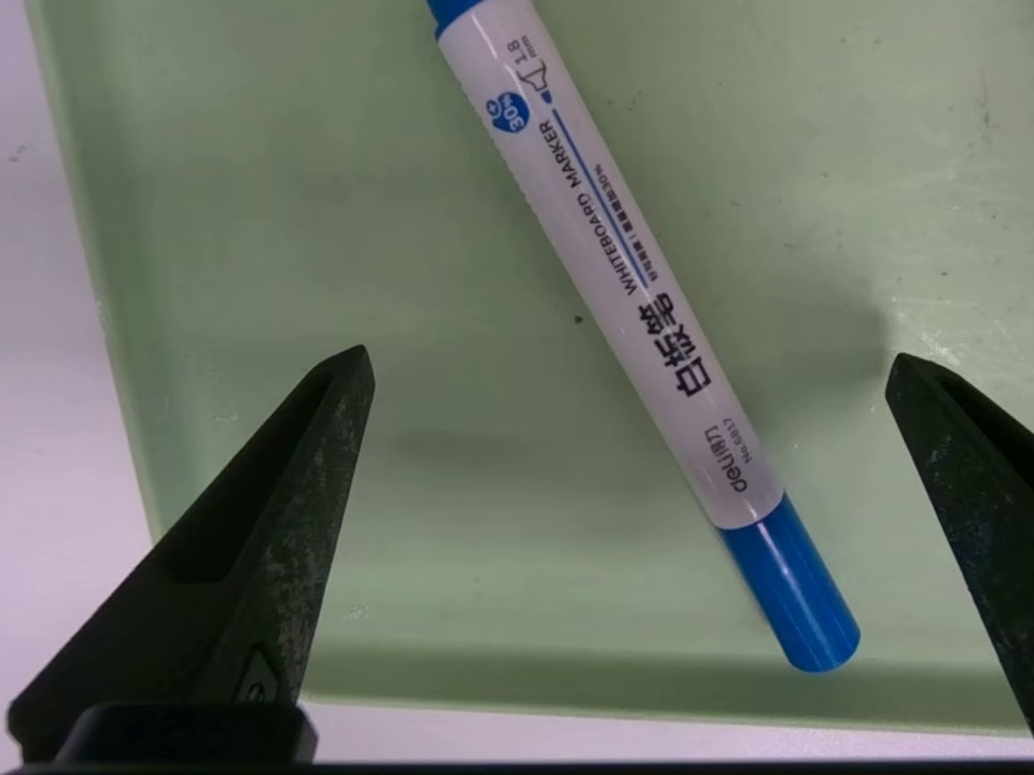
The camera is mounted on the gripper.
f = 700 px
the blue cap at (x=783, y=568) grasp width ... 1.5 cm
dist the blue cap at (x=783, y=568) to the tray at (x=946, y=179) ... 7.8 cm
